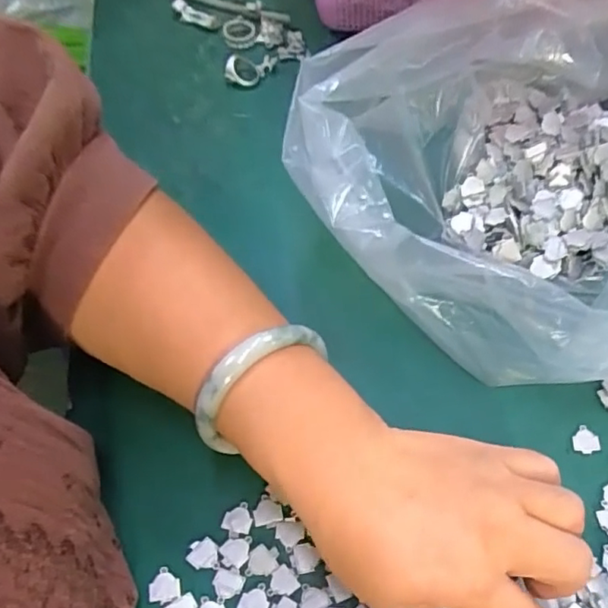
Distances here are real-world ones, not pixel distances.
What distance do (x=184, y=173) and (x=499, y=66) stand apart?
0.696 ft

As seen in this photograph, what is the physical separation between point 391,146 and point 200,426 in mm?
223

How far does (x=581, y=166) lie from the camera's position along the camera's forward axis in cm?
33.8

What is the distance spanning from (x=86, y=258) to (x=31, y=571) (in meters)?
0.125

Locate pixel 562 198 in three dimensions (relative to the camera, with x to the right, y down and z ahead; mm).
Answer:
(152, -58, 334)

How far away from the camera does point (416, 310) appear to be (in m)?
0.301

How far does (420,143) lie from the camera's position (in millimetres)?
385

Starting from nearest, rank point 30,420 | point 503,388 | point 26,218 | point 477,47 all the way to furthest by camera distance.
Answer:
point 30,420 < point 26,218 < point 503,388 < point 477,47

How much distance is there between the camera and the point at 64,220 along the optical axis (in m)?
0.262

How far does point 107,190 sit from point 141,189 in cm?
1.6

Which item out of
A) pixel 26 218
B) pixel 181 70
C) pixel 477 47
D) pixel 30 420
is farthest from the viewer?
pixel 181 70

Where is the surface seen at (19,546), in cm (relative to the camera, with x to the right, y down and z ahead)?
(-8.7, 7.8, 18.2)

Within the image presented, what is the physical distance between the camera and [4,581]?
0.570 feet

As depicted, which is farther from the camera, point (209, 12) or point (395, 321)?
point (209, 12)

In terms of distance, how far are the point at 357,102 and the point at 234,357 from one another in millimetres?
191

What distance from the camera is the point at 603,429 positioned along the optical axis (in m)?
0.287

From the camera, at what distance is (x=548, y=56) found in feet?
1.247

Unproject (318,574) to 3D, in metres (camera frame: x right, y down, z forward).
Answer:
(0.007, 0.130, 0.255)

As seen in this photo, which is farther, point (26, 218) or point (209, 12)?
point (209, 12)

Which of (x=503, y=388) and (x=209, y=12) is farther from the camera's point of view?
(x=209, y=12)

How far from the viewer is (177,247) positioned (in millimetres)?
269

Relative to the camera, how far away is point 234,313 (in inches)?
10.33

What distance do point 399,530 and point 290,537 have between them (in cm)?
8.3
